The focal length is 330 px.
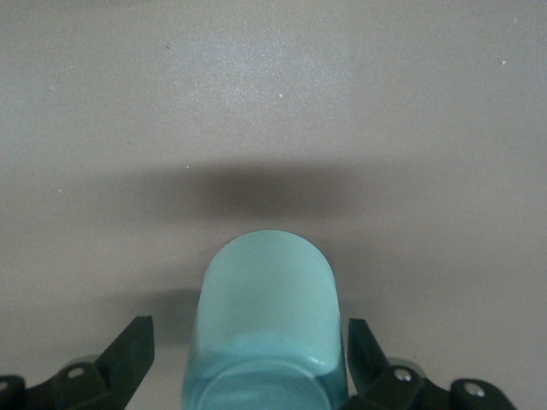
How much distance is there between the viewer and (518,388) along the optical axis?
200 mm

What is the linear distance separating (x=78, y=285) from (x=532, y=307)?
258 millimetres

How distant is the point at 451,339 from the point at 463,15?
17.3cm

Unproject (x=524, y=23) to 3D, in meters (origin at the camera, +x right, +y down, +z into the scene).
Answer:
(0.117, -0.086, 0.155)

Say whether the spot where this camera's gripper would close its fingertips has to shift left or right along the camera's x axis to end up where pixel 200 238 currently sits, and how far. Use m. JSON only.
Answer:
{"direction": "left", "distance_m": 0.030}

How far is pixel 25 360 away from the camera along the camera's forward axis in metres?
0.194

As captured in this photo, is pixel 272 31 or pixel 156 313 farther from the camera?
pixel 156 313

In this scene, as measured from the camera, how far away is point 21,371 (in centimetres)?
19.6

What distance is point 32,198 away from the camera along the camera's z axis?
0.172 m

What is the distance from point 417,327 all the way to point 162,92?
0.619 feet

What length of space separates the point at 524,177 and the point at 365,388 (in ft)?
0.449

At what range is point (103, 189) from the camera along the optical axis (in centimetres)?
17.1

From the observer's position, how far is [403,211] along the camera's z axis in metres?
0.175

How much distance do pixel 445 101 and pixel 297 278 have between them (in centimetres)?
11.5

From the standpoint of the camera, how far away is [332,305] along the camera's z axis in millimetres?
137

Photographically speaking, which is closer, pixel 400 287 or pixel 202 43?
pixel 202 43

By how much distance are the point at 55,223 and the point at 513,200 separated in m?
0.244

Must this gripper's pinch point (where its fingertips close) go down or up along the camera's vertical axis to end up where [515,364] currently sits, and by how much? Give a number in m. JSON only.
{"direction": "down", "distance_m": 0.035}

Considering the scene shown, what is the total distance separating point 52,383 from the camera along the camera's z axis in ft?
0.334

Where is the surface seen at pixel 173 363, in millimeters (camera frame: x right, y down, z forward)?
(-60, 93, 195)

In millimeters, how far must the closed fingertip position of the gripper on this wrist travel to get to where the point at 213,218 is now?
59

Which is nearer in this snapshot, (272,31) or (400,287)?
(272,31)

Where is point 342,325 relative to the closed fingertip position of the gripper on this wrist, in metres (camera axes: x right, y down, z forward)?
(0.049, 0.009, 0.026)

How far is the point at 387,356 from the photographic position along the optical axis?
0.638ft

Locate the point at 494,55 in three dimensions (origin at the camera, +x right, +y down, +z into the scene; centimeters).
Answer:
(10.5, -7.2, 15.8)
